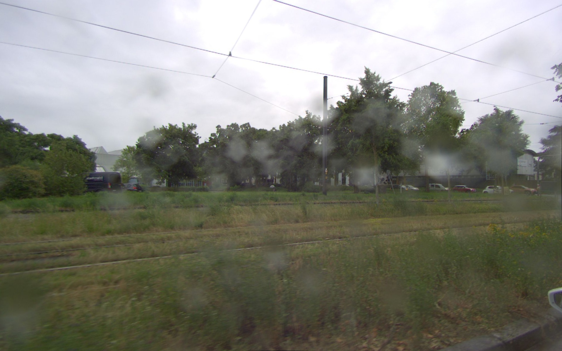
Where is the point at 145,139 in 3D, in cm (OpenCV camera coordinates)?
(-1848, -496, 3867)

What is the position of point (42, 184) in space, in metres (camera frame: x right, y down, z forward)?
(-15.75, 0.45, 18.90)

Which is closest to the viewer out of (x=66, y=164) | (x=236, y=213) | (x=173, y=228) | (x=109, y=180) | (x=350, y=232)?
(x=350, y=232)

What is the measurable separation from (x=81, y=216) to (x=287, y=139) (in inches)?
1199

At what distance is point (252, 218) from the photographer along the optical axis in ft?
35.8

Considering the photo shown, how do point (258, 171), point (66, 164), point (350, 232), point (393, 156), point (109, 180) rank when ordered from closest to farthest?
point (350, 232), point (66, 164), point (109, 180), point (393, 156), point (258, 171)

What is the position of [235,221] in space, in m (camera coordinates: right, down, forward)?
(-1.75, 1.55, 10.59)

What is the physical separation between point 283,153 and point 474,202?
2408 cm

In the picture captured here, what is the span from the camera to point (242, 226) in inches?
375

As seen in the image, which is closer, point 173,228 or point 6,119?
point 173,228

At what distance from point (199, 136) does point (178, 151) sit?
5.26 m

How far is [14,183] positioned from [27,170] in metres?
1.05

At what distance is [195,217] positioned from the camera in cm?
1050

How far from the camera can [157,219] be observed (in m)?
9.84

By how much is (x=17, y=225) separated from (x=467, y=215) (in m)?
15.8

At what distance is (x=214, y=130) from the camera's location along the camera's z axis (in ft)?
132

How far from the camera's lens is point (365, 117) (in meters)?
16.8

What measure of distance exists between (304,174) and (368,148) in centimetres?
4454

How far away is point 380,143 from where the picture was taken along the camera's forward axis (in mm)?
15659

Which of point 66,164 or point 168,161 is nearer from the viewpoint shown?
point 66,164

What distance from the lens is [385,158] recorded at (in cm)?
3398

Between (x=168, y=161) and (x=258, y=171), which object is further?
(x=258, y=171)

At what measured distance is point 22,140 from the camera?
41.1 m
